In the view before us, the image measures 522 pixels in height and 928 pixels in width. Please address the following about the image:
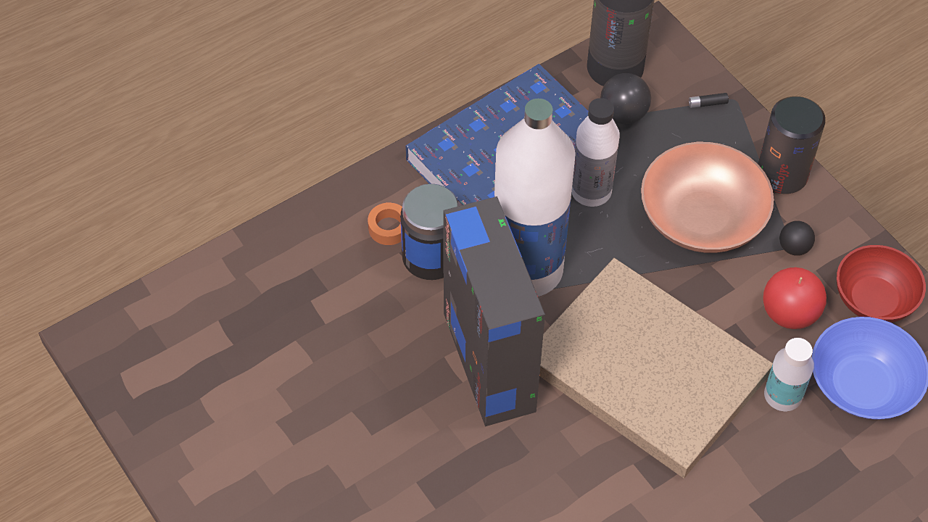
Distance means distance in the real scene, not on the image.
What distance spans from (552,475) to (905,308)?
481 millimetres

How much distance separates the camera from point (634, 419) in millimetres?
1917

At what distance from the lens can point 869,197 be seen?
3.199 m

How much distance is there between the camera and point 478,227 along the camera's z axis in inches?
71.92

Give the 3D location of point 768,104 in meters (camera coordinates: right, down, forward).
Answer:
(0.601, -0.309, 3.321)

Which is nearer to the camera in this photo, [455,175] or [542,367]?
[542,367]

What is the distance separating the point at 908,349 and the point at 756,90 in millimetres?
1443

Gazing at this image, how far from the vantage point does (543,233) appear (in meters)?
1.923

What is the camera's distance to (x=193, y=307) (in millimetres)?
2026

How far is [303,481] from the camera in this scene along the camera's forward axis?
1901mm

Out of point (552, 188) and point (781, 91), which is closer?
point (552, 188)

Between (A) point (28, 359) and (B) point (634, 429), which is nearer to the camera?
(B) point (634, 429)

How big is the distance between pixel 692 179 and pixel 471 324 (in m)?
0.428

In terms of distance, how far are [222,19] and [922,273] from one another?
1832 millimetres

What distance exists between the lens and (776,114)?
2.037m

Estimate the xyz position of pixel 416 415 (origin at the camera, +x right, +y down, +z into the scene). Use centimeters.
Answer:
(-5.5, 17.9, 194.8)

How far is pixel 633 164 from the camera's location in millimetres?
2147
